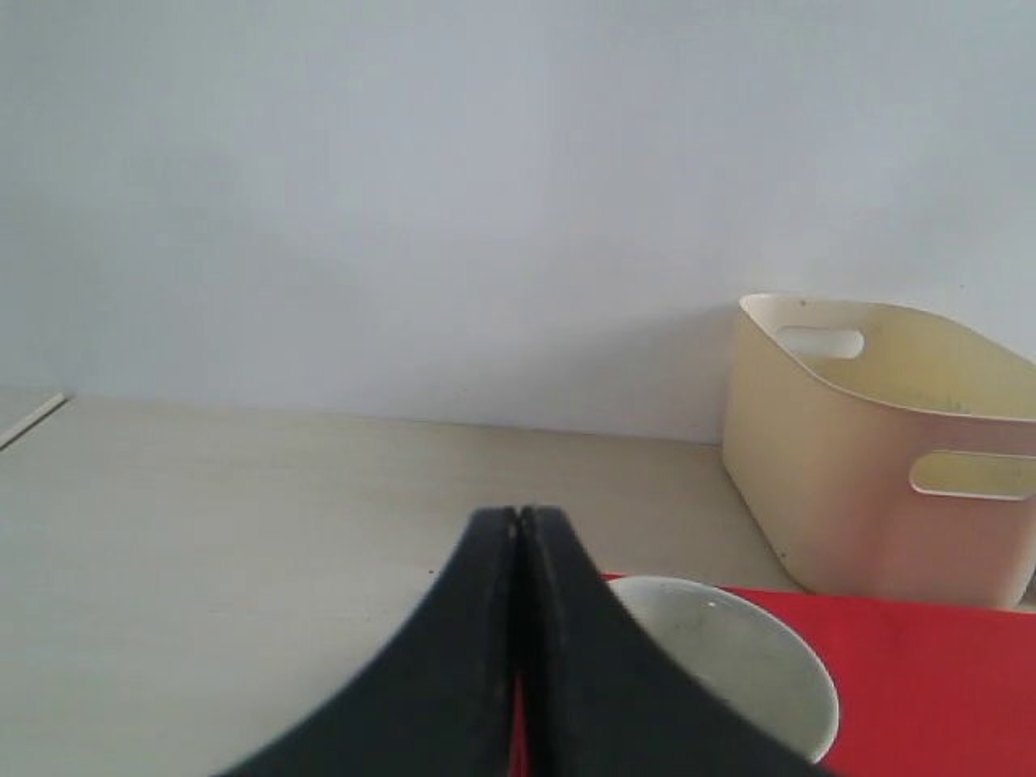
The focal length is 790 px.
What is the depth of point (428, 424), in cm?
71.3
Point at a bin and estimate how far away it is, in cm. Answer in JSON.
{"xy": [883, 445], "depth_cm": 46.5}
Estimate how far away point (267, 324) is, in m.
0.683
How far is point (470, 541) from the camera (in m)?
0.102
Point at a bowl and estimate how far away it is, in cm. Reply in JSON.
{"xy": [729, 674], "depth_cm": 37.4}
